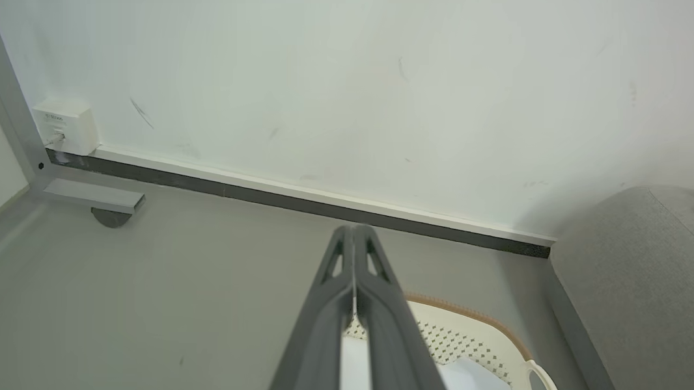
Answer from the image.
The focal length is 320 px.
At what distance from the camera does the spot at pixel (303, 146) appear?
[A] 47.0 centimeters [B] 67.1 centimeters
B
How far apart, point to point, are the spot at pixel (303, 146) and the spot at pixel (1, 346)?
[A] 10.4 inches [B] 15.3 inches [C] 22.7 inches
C
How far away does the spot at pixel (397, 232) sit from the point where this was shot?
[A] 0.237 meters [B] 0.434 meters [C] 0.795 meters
C
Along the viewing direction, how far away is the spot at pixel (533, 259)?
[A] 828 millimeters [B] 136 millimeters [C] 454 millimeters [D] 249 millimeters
A
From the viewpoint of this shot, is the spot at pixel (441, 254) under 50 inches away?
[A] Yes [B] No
A
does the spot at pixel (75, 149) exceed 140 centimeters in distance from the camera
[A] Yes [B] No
B
